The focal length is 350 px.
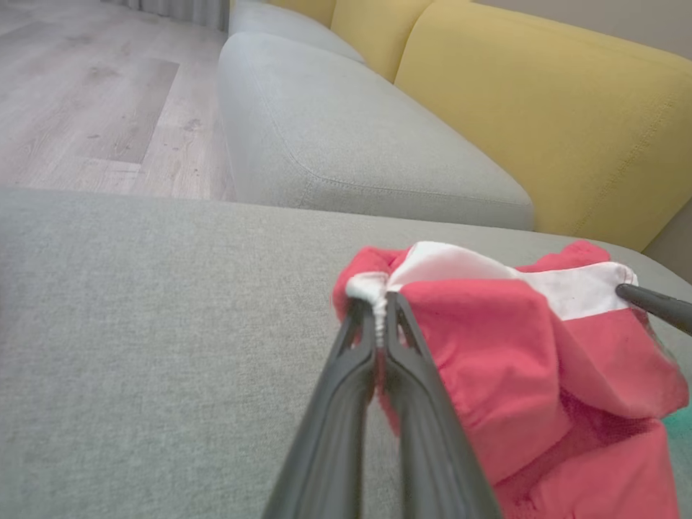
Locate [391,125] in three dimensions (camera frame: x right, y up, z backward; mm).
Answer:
(95, 281, -741)

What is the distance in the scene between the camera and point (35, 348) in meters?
0.179

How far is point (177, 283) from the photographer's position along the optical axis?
23.7 centimetres

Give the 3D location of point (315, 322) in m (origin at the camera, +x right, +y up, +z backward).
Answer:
(-0.020, -0.042, -0.236)

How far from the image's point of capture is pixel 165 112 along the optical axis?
141.0 centimetres

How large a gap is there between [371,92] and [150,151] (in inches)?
27.79

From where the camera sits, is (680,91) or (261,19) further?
(261,19)

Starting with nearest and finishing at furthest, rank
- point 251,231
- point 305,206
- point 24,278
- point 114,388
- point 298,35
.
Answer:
1. point 114,388
2. point 24,278
3. point 251,231
4. point 305,206
5. point 298,35

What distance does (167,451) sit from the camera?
0.155 metres

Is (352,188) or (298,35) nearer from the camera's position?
(352,188)

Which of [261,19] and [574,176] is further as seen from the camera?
[261,19]

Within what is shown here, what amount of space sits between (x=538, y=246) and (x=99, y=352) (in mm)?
497

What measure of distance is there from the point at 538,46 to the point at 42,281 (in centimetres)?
105.9

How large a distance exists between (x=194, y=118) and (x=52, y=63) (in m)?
0.641

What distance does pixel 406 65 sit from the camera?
1.449m

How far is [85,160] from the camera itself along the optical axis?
1.008 metres

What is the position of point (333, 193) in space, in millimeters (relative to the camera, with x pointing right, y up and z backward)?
(-18, 100, -546)

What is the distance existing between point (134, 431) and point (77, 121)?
4.432ft

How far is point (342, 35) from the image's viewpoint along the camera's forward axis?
2137mm

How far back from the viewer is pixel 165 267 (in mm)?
247

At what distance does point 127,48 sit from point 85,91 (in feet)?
2.516

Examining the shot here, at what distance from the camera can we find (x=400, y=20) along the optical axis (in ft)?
4.871

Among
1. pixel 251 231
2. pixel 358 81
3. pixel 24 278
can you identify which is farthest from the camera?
pixel 358 81
